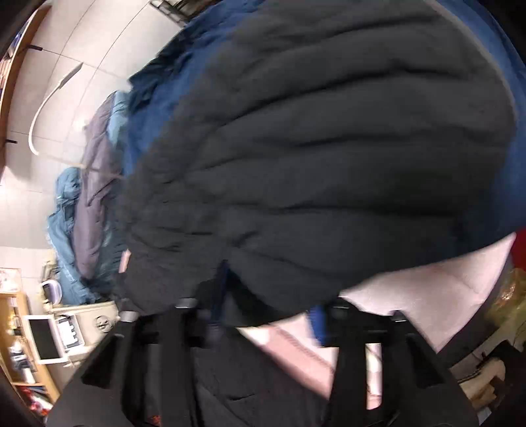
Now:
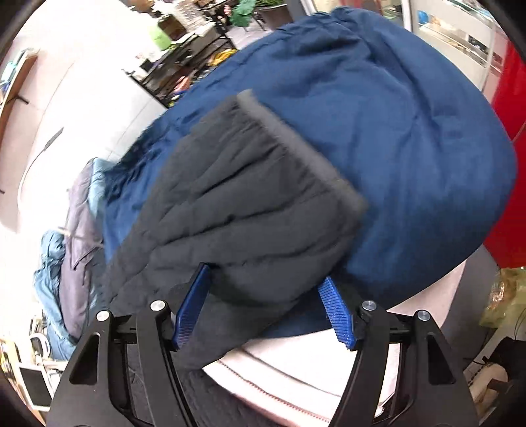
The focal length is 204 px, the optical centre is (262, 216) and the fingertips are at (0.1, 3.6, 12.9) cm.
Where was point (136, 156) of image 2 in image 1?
[178, 48]
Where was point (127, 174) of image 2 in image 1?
[162, 74]
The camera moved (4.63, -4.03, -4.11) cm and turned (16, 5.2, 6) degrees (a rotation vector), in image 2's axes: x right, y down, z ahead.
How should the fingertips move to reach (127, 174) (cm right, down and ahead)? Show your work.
In image 1: (162, 74)
Lens distortion: too large to triangulate
Depth by eye ≈ 25.6 cm
Right of the camera ≈ -20.6 cm
Down from the camera ≈ -6.3 cm
Offset = (right, down, depth) − fingertips = (-20.6, -6.3, 25.6) − (0.1, 3.6, 12.9) = (-20.7, -9.9, 12.7) cm
Would the fingertips close on that exact spot? no
